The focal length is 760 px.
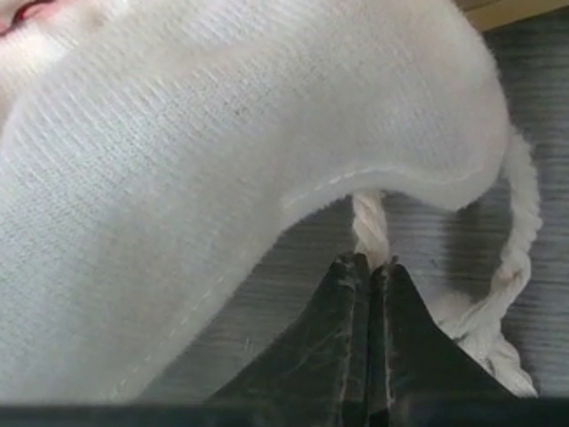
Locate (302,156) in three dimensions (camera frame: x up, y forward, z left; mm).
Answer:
(8, 111, -3)

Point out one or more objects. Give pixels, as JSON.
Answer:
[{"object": "white twisted cord", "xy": [524, 216]}]

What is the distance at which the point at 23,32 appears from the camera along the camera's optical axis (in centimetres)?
12.6

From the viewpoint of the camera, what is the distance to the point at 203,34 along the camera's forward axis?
10.7 centimetres

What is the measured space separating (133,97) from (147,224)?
0.018 meters

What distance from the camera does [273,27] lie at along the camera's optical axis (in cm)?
10.5

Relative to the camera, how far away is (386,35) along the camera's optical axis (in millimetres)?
107

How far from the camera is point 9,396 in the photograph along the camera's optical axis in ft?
0.380

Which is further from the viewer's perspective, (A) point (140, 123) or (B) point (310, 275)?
(B) point (310, 275)

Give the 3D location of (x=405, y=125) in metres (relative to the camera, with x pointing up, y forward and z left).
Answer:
(0.014, 0.114, -0.019)

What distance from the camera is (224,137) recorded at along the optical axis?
0.344 ft

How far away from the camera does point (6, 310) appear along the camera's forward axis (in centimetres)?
11.1

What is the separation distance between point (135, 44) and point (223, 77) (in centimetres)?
1.4

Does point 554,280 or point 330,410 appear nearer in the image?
point 330,410

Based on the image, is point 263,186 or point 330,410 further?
point 263,186

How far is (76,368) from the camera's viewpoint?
11.7 cm

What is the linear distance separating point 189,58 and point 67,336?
0.043 meters

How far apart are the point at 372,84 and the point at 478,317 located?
0.352 feet
